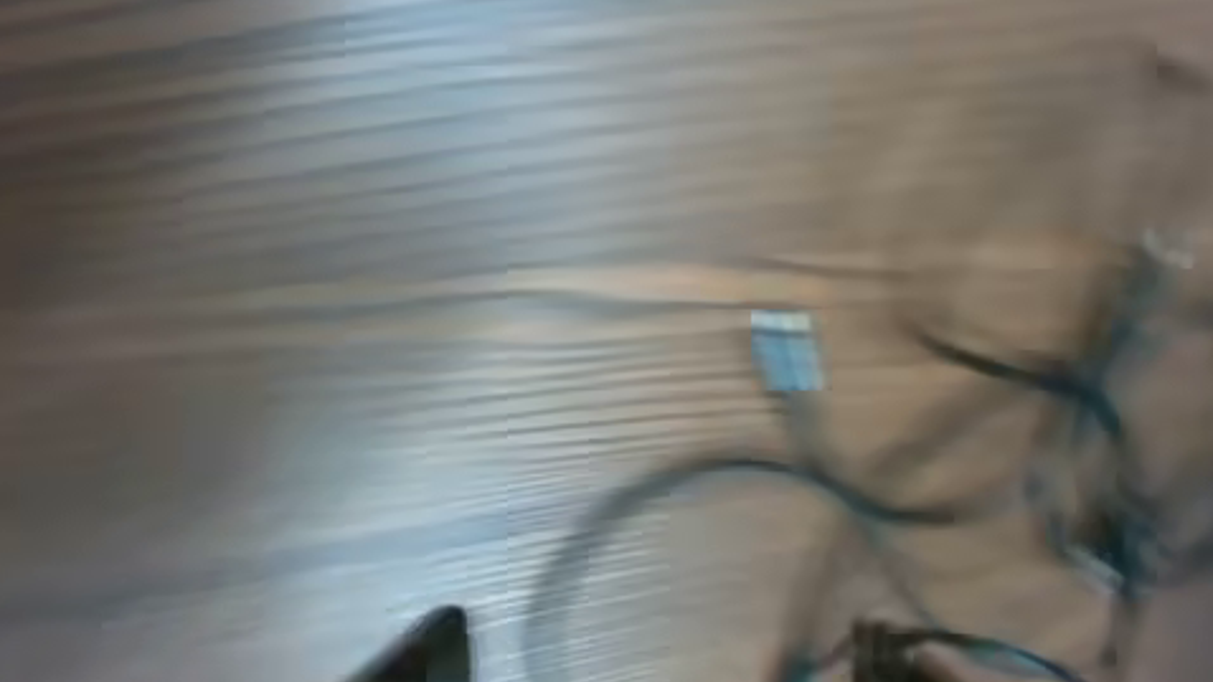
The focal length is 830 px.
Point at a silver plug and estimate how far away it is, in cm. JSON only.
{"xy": [785, 358], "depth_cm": 26.4}
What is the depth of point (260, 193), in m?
0.191
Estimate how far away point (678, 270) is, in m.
0.239
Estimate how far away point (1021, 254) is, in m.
0.287
